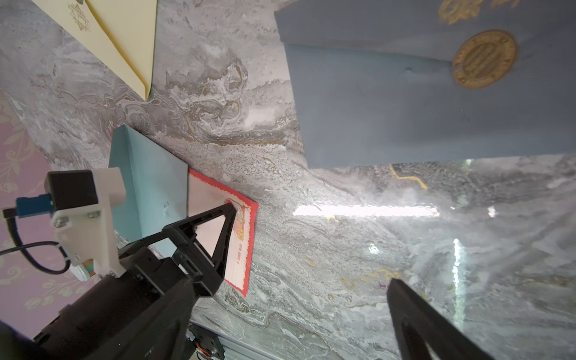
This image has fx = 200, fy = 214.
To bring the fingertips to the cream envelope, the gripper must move 19 cm left, 12 cm up and 19 cm forward.
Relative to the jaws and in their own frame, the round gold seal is 10 cm right, 9 cm up and 6 cm forward.
